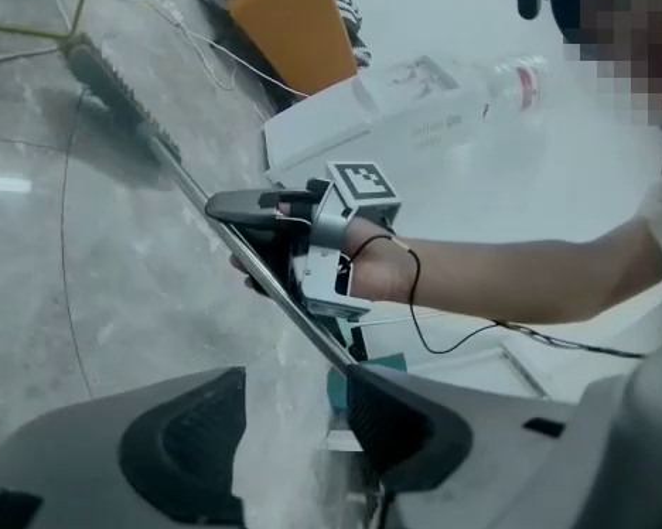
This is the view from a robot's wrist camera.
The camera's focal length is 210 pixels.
1. Checking: how far is the spot at (241, 118) from my camera right now?
a) 26.3 in b) 12.7 in c) 18.3 in
a)
2. quick q: the spot at (314, 118) under 10 in from the cam?
a) No b) Yes
a)
3. Which is more close to camera, the spot at (115, 300) or the spot at (419, 170)?
a) the spot at (419, 170) b) the spot at (115, 300)
b)
